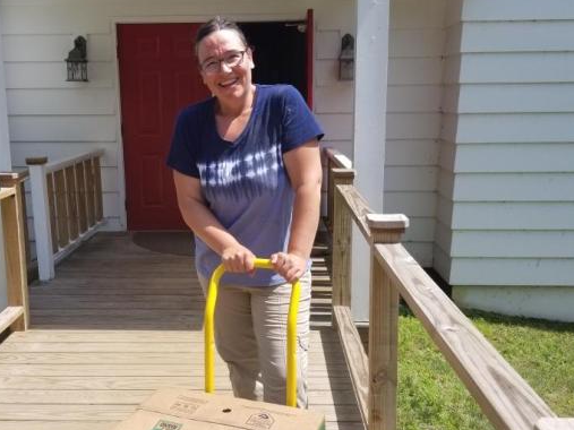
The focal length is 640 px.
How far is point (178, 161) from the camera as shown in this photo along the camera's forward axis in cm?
201

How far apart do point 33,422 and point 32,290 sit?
2123mm

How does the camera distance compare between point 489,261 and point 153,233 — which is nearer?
point 489,261

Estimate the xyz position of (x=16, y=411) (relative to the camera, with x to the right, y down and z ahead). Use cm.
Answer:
(-126, 91, 295)

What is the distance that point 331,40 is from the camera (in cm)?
595

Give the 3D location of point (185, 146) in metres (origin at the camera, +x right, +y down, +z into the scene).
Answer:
(-0.32, -0.21, 2.00)

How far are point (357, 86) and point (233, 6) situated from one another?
2.59 m

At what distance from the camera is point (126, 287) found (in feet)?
15.9

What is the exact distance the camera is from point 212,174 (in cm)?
196

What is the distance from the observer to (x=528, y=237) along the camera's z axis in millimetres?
5353

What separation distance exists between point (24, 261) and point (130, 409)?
4.63 ft

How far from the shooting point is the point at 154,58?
6171 mm

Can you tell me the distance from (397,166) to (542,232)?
1.37 m

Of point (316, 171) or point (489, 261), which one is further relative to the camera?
point (489, 261)

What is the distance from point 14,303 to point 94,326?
51cm

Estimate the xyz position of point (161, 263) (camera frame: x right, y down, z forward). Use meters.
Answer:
(-1.08, 0.41, 5.50)

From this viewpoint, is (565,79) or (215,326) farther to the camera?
(565,79)

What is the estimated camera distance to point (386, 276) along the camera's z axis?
89.5 inches

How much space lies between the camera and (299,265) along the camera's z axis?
6.05ft

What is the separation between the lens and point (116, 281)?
5005 millimetres

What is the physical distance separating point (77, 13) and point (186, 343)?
3698 mm

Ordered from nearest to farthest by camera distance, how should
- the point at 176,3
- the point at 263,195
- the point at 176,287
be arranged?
1. the point at 263,195
2. the point at 176,287
3. the point at 176,3

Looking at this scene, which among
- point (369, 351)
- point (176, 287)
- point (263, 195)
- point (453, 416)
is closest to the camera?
point (263, 195)
